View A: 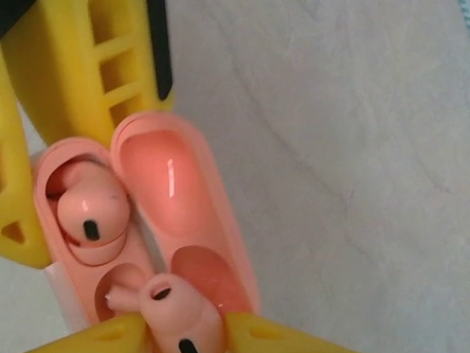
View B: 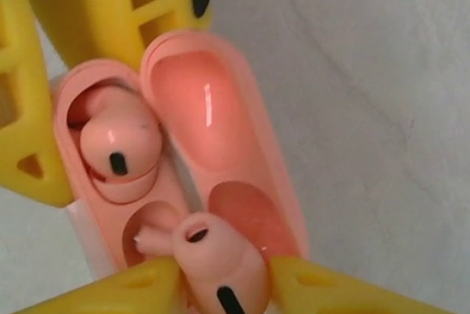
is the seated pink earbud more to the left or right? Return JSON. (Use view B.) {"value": "left"}
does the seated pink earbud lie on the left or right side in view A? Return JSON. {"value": "left"}
